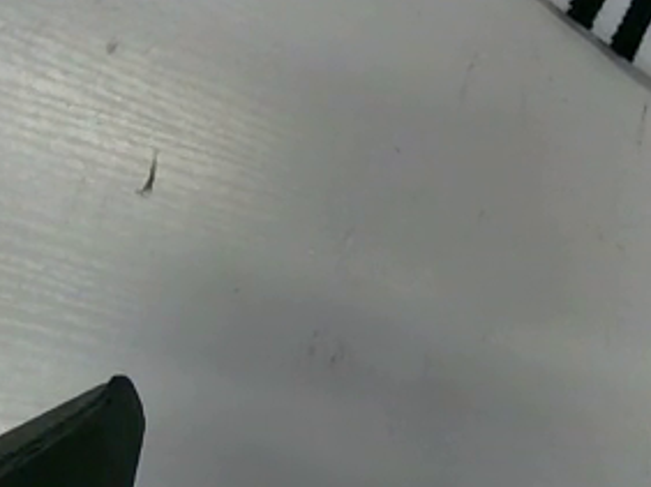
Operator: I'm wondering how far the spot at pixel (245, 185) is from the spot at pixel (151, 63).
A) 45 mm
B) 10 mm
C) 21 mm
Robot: A
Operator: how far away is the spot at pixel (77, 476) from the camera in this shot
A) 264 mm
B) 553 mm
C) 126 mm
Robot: C
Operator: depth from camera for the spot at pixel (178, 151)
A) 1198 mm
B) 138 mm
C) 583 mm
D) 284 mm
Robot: D
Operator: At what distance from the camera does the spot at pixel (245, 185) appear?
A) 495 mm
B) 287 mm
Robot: B
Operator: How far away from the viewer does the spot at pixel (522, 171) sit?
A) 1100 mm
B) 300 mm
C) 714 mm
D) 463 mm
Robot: B
